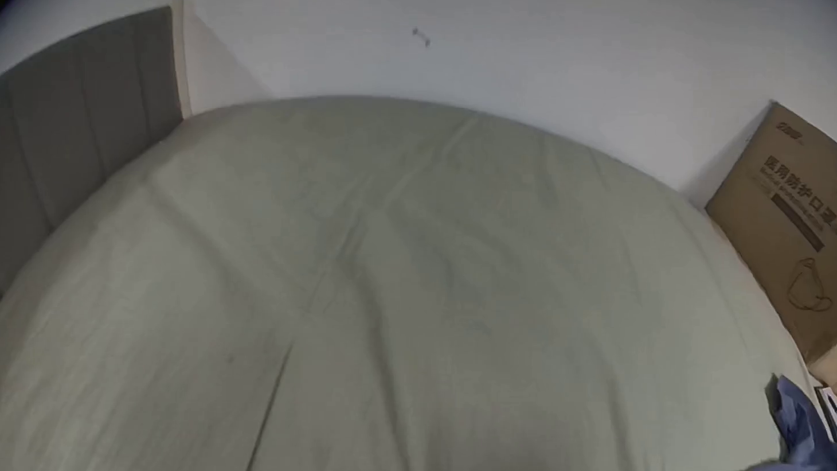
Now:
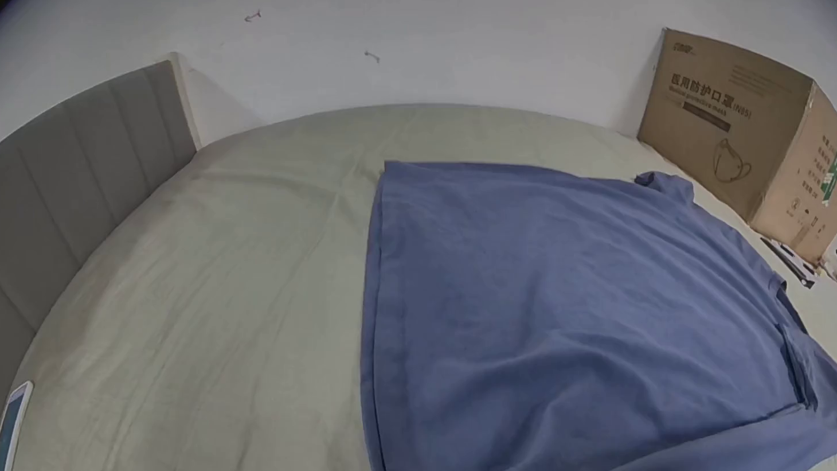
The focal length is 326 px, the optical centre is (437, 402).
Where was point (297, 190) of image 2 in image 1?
[225, 288]
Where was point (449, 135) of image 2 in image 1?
[505, 182]
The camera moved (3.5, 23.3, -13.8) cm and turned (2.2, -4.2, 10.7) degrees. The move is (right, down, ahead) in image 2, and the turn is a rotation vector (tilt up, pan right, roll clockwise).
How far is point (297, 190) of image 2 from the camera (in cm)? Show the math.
In image 1: (225, 288)
Lens distortion: too large to triangulate
Depth: about 34.3 cm
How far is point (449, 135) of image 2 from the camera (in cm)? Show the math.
In image 1: (505, 182)
Lens distortion: too large to triangulate
Depth: about 47.6 cm
